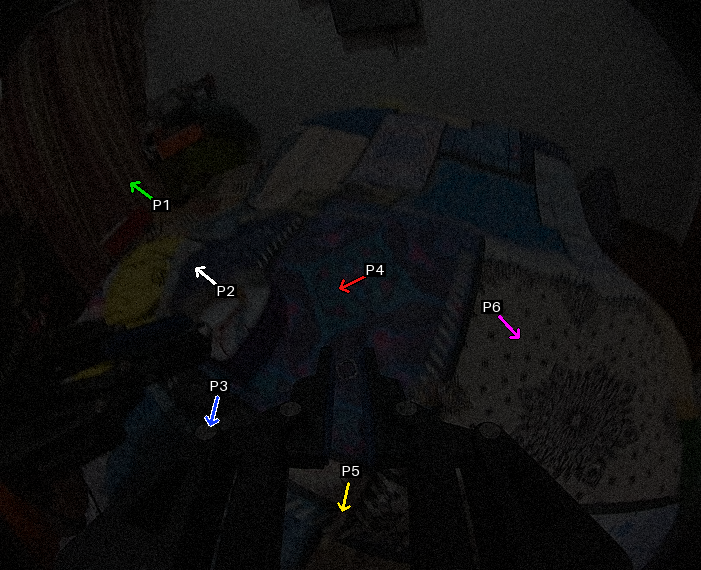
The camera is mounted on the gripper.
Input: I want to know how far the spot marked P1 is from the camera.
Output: 50.7 inches.
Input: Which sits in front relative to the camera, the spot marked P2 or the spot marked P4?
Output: The spot marked P4.
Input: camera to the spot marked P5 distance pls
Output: 4.9 inches.
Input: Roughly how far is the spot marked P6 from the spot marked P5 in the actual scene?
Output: 7.1 inches.
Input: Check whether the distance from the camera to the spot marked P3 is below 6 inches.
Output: Yep.
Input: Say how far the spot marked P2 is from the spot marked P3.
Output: 11.9 inches.
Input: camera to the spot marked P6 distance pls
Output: 7.2 inches.
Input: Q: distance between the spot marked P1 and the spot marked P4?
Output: 73.7 inches.
